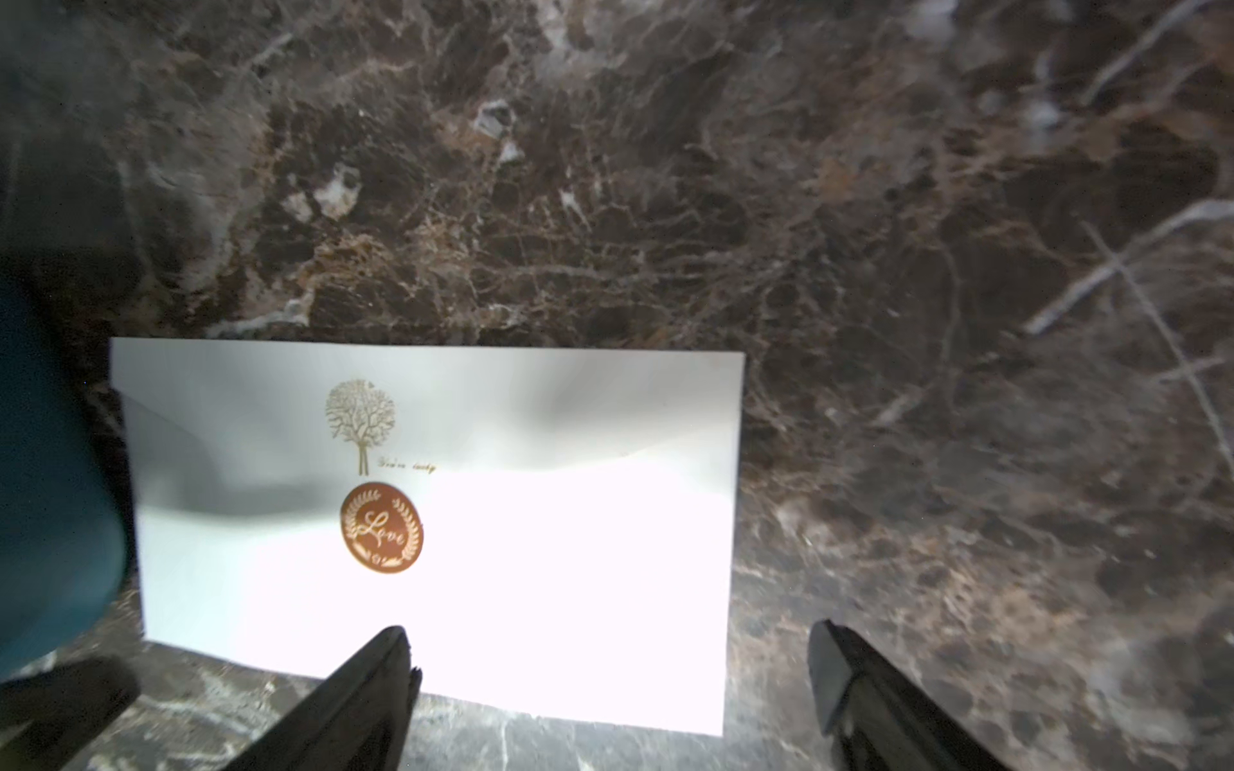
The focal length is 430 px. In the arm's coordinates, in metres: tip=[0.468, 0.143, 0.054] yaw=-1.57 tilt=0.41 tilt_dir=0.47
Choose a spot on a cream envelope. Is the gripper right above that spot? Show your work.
Cream envelope: pixel (490, 499)
Where the gripper would land: (636, 561)
Error right in the image ≈ -0.047 m
Error up in the image ≈ 0.014 m
Image right, in the arm's axes = (cos(yaw), sin(yaw)) = (cos(-1.57), sin(-1.57)) = (0.001, -1.000)
Image up, in the arm's axes = (-sin(yaw), cos(yaw)) = (1.000, 0.001)
Move = error right × image right + error up × image up = -0.047 × (0.001, -1.000) + 0.014 × (1.000, 0.001) = (0.014, 0.047) m
Goal = tip + move = (0.468, 0.143) + (0.014, 0.047) = (0.482, 0.190) m
Distance to move = √(0.014² + 0.047²) = 0.049 m
Lined up (within 0.02 m)? 0.049 ≥ 0.02, so no
